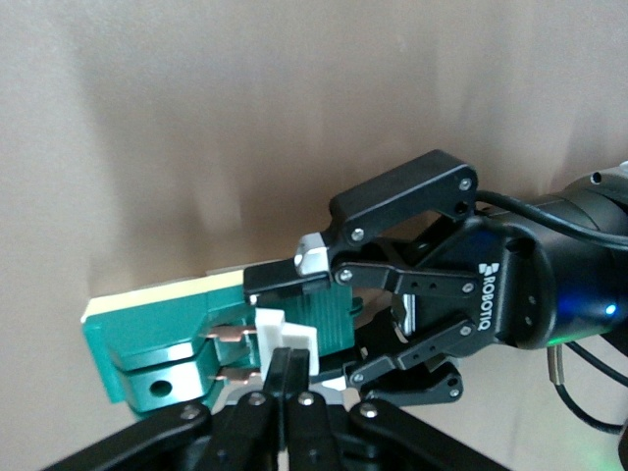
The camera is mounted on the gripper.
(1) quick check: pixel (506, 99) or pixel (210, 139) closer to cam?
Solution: Pixel (210, 139).
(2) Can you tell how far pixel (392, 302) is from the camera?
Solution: 19.3 centimeters.
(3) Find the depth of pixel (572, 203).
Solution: 17.8 centimeters.
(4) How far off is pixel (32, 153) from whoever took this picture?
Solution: 14.9 centimeters.
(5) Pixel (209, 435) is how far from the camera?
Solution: 10.7 centimeters.
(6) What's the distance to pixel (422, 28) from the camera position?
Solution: 17.5 centimeters.
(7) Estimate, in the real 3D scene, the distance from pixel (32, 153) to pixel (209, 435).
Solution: 12.8 centimeters.
